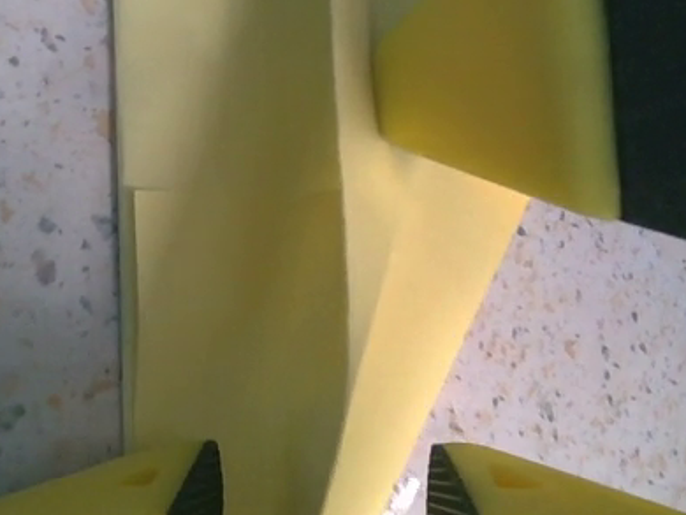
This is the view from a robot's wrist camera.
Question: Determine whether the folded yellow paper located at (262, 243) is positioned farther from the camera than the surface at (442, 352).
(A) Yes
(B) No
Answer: B

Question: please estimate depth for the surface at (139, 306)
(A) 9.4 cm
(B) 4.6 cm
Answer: A

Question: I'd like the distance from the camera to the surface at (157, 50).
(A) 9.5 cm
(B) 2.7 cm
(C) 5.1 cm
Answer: A

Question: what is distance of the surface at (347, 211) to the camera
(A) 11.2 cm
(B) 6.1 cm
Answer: A

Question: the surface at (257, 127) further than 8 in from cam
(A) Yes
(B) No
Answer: B

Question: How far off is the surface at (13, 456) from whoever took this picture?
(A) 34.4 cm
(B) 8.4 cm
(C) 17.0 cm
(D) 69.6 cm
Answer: B

